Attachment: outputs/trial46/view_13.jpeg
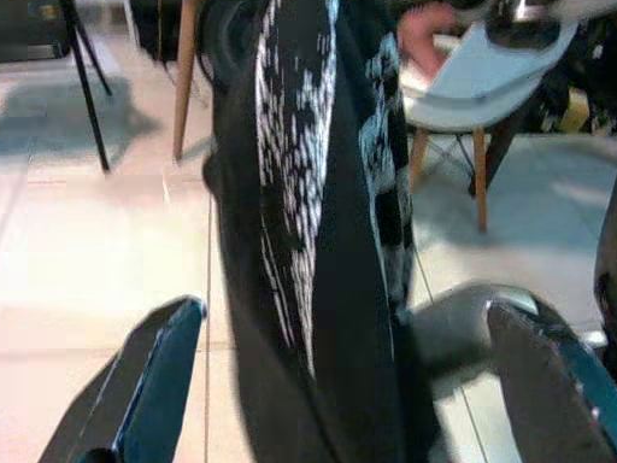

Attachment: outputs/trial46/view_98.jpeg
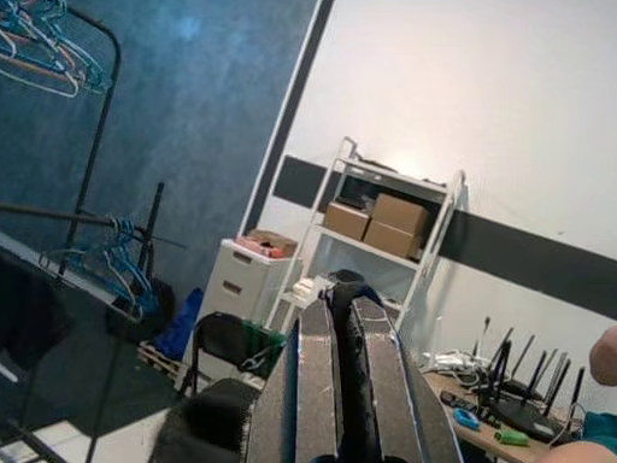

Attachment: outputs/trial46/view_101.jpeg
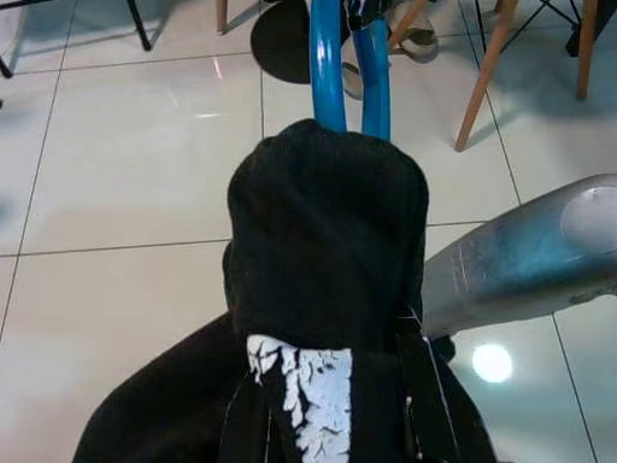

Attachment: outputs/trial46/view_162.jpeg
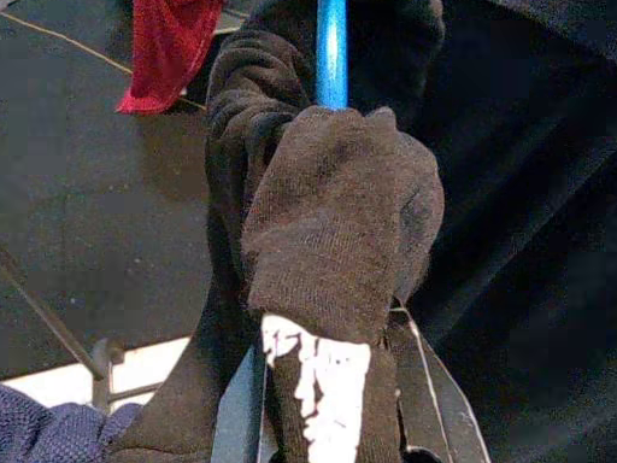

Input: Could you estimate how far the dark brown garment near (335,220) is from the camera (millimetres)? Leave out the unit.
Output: 77
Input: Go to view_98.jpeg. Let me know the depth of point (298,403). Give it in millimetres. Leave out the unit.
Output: 71
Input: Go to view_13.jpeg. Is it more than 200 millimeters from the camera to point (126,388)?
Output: no
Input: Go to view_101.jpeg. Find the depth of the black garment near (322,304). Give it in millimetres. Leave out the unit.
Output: 84
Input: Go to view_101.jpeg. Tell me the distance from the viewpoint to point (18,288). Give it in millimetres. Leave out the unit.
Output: 1041
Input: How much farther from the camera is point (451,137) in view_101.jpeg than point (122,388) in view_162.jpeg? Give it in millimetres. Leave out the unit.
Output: 346
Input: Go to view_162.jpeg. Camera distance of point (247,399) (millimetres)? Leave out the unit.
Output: 67
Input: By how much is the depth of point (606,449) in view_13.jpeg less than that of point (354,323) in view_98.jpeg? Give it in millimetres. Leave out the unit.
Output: 22
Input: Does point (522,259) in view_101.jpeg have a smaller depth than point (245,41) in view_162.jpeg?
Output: no
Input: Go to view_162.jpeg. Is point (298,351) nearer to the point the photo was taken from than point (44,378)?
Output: yes
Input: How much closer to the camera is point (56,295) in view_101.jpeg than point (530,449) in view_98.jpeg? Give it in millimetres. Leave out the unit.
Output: 174
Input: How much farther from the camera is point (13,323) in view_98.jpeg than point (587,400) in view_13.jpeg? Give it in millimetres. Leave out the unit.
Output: 780
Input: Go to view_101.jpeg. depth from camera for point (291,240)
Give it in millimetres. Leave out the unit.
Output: 91
